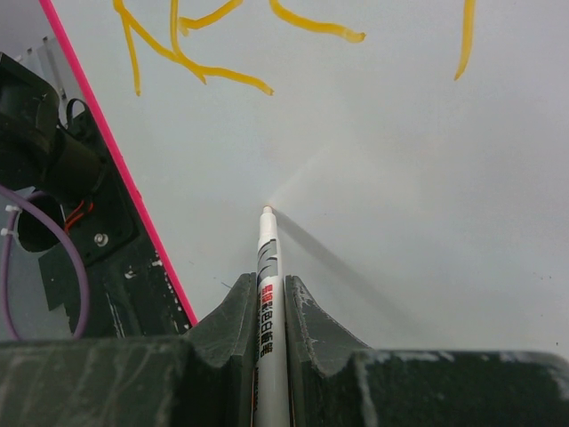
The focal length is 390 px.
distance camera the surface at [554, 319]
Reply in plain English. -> The camera is separated from the surface at [554, 319] by 0.197 metres.
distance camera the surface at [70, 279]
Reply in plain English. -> The camera is separated from the surface at [70, 279] by 0.386 metres.
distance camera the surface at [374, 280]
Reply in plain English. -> The camera is separated from the surface at [374, 280] by 0.213 metres.
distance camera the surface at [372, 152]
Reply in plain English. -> The camera is separated from the surface at [372, 152] by 0.172 metres.
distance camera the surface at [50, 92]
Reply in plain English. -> The camera is separated from the surface at [50, 92] by 0.338 metres.
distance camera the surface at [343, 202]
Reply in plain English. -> The camera is separated from the surface at [343, 202] by 0.190 metres.
